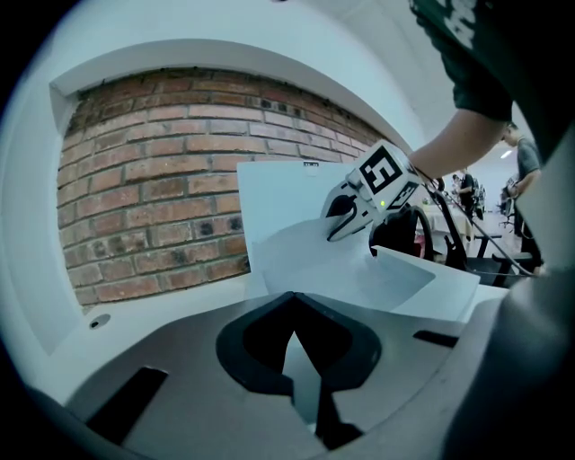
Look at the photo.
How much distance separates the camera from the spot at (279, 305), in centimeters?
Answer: 8.6 cm.
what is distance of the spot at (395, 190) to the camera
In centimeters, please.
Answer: 14.1 cm.
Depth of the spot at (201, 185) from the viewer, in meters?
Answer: 0.309 m.
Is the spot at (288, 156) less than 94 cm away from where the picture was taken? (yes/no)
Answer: Yes.
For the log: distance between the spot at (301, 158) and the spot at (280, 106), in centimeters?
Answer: 22.1 cm.
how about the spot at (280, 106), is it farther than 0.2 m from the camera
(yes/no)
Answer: Yes.
